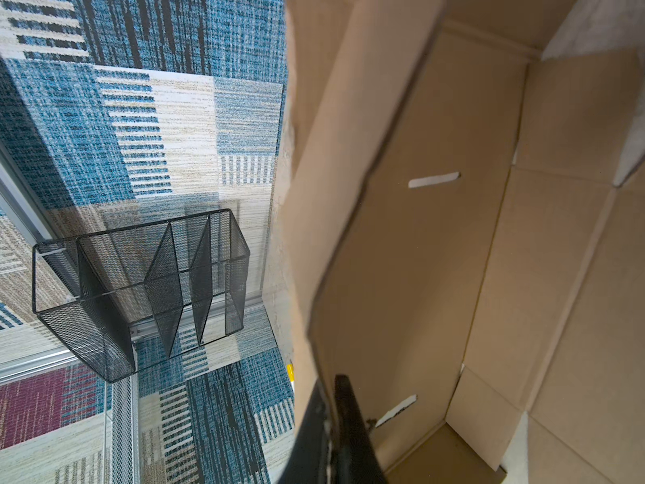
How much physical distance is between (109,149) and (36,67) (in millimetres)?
117

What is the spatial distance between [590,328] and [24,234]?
2.150ft

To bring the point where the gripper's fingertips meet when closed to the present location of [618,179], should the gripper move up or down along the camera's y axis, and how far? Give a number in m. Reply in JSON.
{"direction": "up", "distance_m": 0.076}

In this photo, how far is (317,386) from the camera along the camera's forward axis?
0.082 metres

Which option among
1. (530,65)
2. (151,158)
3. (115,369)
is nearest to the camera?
(530,65)

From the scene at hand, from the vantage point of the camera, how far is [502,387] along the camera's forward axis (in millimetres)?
188

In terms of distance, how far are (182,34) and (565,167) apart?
0.454 m

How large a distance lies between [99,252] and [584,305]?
0.682m

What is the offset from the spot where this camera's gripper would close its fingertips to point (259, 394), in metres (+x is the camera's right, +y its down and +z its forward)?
(-0.174, 0.343, 0.669)

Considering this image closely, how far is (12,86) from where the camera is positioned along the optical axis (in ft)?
1.128

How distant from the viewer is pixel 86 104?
38.7 cm

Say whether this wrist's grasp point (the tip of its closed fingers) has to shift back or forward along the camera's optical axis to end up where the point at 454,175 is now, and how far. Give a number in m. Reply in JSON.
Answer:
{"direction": "forward", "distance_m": 0.045}

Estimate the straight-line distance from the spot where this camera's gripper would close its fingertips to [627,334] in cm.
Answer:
15.0

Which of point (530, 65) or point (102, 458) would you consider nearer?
point (530, 65)

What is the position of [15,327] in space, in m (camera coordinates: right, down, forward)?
(-0.646, 0.168, 0.600)

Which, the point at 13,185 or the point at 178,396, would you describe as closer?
the point at 13,185

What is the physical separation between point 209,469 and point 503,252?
0.782 m

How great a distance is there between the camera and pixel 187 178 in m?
0.528

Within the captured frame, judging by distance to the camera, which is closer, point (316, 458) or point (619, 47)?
point (316, 458)

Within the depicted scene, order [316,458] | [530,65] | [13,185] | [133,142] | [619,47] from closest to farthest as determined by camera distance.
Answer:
1. [316,458]
2. [619,47]
3. [530,65]
4. [13,185]
5. [133,142]

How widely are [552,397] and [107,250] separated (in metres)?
0.686

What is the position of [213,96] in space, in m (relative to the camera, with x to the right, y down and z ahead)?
(-0.174, -0.219, 0.443)

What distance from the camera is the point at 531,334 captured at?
0.165 m

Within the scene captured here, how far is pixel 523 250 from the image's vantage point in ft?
0.530

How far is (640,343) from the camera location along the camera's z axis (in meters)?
0.124

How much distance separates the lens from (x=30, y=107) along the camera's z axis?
1.195ft

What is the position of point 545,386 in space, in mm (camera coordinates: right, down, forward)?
(138, 84, 164)
